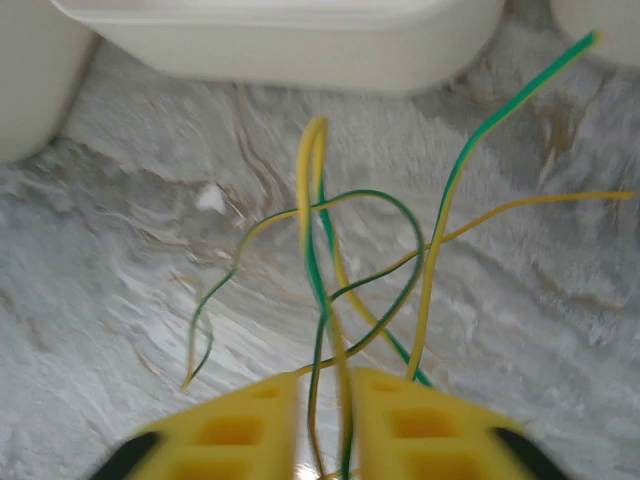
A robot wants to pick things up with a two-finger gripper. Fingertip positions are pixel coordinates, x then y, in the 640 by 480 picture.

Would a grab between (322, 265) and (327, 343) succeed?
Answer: Yes

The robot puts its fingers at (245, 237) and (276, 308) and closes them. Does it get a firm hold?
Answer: No

